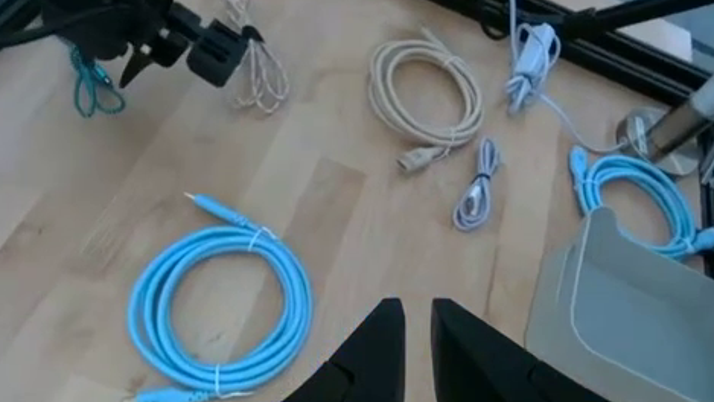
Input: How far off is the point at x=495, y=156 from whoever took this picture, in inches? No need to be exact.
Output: 20 inches.
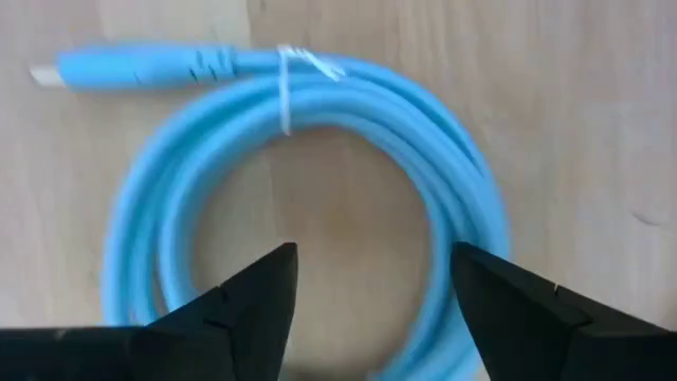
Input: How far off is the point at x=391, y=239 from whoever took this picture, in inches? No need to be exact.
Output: 5 inches.
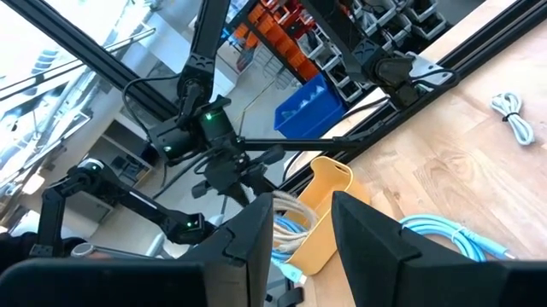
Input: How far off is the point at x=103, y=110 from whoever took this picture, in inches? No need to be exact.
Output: 183 inches.
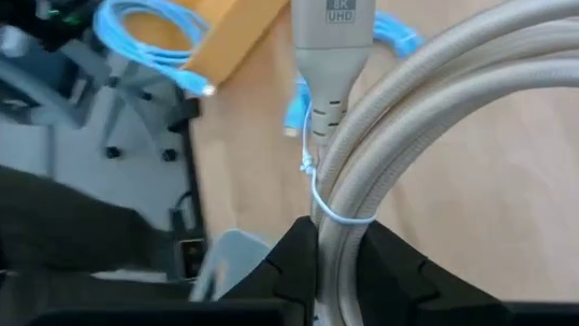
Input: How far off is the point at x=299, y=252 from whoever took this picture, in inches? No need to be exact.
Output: 3 inches.
